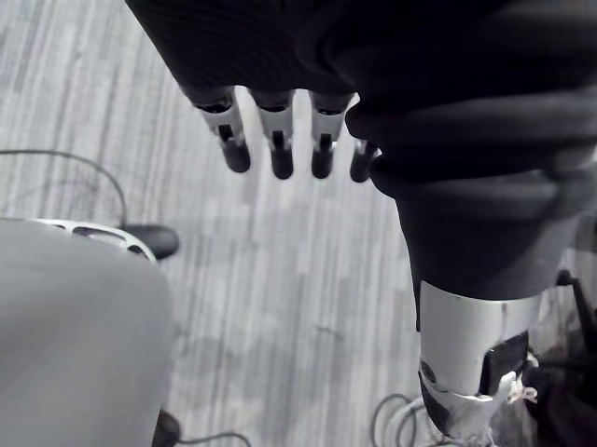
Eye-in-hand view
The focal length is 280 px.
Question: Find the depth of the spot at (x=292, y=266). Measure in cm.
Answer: I'd estimate 69.1 cm.

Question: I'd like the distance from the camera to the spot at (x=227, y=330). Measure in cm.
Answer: Roughly 62.4 cm.

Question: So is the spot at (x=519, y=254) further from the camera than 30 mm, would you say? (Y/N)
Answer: Y

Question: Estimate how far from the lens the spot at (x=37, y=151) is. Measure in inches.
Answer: The spot at (x=37, y=151) sits about 19.7 in away.

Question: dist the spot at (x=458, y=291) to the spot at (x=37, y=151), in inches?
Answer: 27.1 in

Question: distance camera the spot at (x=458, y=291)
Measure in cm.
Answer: I'd say 7.8 cm.

